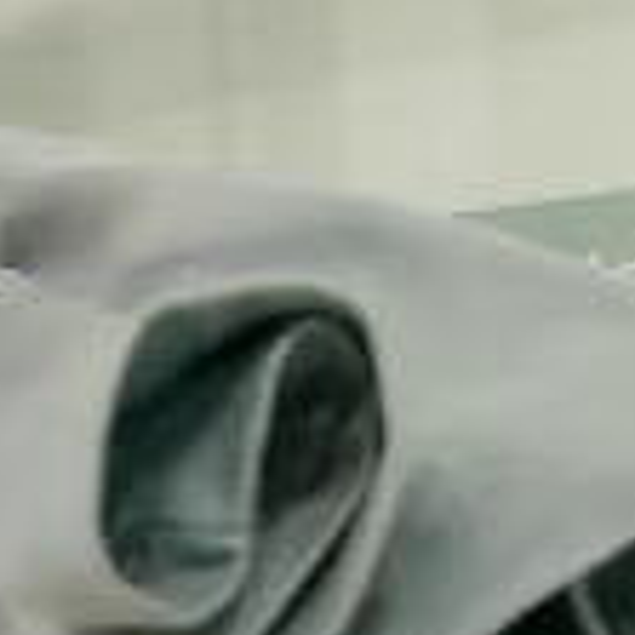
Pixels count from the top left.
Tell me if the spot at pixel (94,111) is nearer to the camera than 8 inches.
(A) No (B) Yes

(A) No

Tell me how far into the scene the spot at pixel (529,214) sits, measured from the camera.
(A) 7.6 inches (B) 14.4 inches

(B) 14.4 inches

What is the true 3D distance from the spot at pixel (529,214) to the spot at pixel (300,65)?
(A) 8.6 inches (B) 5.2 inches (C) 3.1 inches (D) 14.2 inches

(C) 3.1 inches

